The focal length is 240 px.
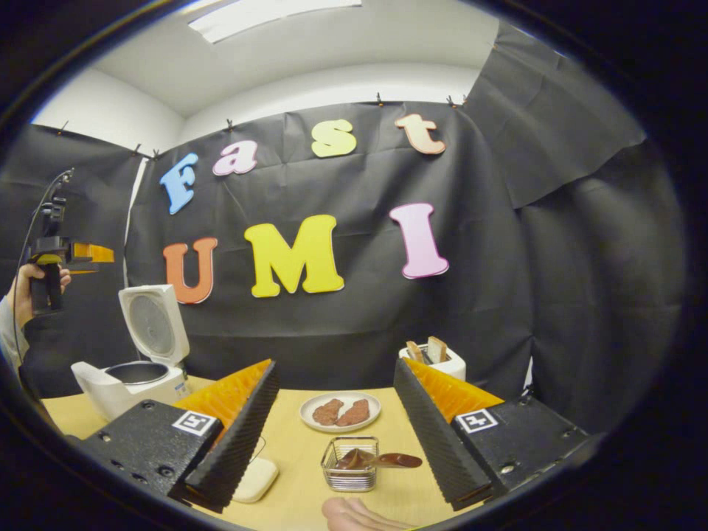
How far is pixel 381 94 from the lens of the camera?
106.1cm

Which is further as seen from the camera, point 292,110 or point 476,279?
point 292,110

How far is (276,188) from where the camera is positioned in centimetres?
89.5

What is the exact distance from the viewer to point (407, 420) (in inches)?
16.80

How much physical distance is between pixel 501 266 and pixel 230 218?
1.130 meters

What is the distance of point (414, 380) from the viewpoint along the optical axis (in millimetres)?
115

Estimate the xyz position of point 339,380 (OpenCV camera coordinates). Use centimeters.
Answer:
(-4.5, 48.0, 78.5)

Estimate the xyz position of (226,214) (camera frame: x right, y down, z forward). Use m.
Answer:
(-0.539, -0.248, 0.886)

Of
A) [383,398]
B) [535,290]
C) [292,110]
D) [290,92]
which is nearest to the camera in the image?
[383,398]

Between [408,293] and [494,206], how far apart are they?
1.875 feet

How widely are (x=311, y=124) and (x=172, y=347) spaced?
116.3 centimetres

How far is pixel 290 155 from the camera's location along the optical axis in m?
0.917

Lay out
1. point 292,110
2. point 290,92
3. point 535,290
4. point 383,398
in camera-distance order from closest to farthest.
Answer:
point 383,398, point 535,290, point 292,110, point 290,92

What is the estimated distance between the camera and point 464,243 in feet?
2.769

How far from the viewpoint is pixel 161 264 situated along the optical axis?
84.9 cm

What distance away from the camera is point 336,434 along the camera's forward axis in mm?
401

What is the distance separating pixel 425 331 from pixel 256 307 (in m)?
0.636

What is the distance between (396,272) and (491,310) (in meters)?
0.423

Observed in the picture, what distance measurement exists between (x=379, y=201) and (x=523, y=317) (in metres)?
0.796

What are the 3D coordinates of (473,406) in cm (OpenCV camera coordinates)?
(5.7, 7.2, 8.0)

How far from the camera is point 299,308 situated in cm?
83.3

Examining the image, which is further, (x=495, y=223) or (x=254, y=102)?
(x=254, y=102)
